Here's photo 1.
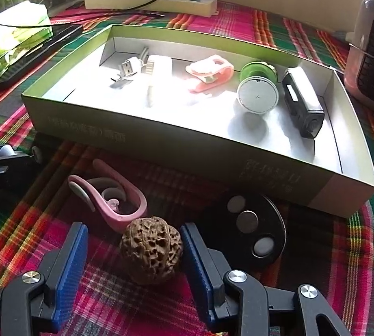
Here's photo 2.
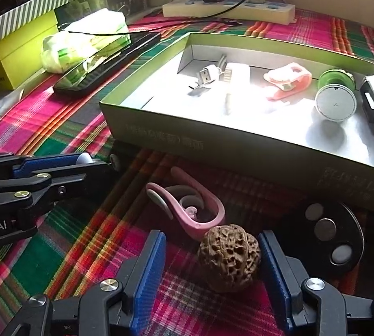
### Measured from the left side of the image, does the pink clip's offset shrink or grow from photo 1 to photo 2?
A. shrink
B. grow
B

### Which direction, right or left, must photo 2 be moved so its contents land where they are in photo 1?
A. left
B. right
A

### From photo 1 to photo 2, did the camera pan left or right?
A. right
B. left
B

